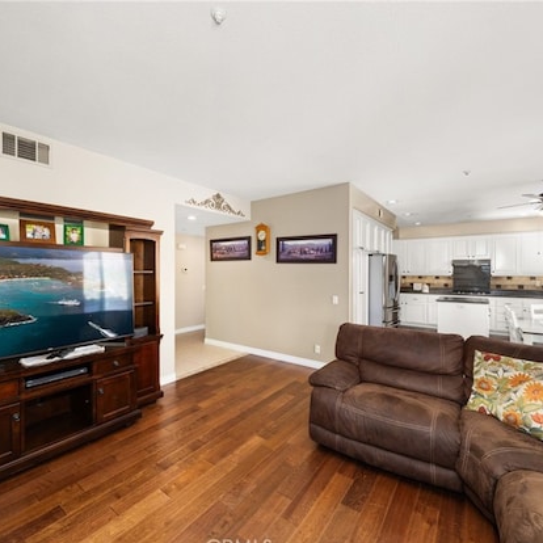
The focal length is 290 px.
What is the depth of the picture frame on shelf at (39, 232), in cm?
247.3
